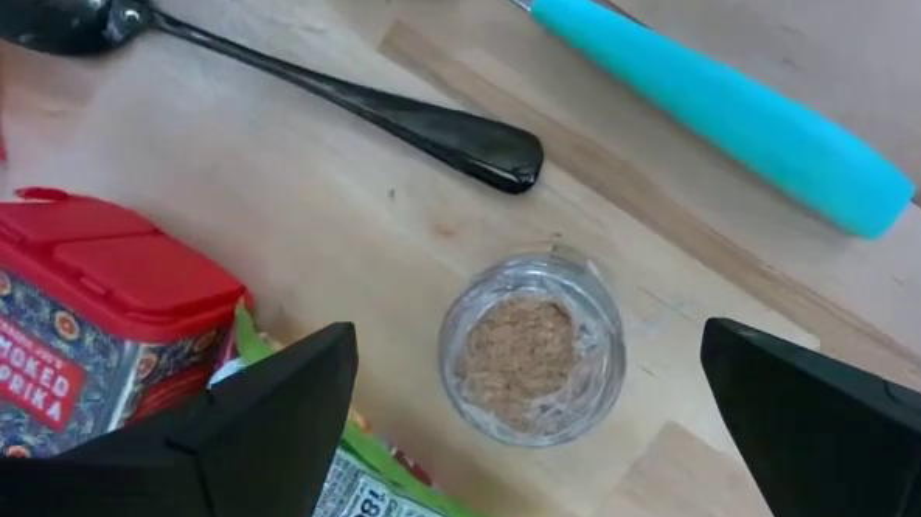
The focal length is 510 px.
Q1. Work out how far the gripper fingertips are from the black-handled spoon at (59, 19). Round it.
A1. 18 cm.

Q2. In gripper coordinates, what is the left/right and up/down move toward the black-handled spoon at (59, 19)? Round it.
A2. 15 cm to the left, 7 cm up.

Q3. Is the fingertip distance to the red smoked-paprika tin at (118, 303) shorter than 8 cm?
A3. No.

